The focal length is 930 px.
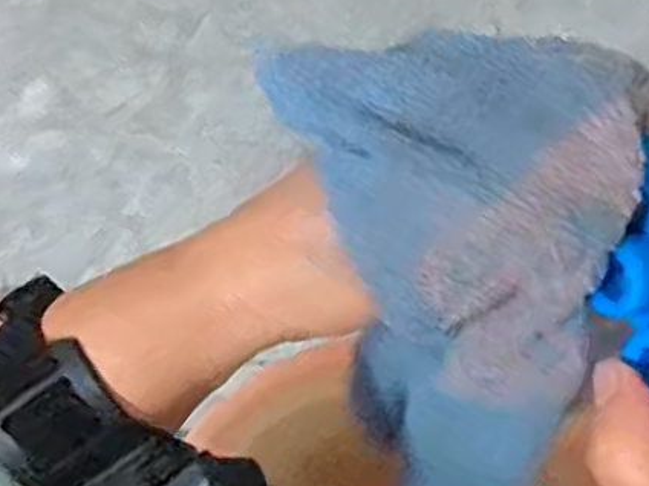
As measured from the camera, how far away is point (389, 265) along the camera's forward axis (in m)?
0.24

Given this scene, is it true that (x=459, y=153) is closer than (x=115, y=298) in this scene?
Yes

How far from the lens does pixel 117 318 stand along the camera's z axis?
0.27 meters

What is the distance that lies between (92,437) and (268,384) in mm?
409

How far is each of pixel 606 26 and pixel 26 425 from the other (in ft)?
2.65

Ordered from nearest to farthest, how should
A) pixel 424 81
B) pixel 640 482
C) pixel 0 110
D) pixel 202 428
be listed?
pixel 640 482 < pixel 424 81 < pixel 202 428 < pixel 0 110

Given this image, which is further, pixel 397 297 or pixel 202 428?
pixel 202 428

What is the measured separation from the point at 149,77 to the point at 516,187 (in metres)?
0.74

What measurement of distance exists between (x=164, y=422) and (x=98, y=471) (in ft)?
0.08

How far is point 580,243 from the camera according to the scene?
240 mm

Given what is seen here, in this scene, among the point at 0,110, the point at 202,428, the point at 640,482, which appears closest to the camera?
the point at 640,482

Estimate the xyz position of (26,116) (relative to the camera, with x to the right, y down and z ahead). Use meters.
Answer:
(-0.282, -0.120, 0.901)

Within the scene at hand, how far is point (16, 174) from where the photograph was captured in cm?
90.2

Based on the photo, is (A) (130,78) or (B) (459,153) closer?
(B) (459,153)

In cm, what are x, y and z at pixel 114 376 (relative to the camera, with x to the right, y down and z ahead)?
(-5.9, 3.8, 26.4)

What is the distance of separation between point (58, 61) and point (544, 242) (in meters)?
0.77

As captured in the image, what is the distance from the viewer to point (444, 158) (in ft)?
0.78

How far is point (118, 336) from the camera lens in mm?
265

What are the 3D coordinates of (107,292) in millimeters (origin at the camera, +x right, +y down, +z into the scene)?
(-62, 14, 271)

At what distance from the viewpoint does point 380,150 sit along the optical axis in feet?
0.79

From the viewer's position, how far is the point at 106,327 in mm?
266

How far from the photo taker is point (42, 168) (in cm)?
90.5

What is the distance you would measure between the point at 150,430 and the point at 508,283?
11.2cm
